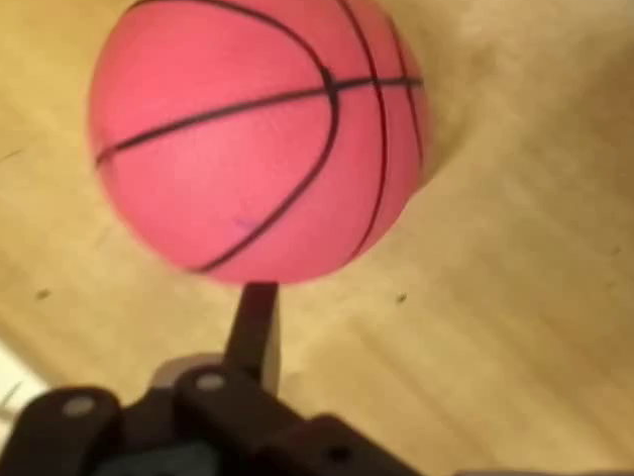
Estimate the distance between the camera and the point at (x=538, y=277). Around 31.4 cm
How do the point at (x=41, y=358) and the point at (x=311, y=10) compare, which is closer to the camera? The point at (x=311, y=10)
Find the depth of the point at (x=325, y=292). Around 34.7 cm
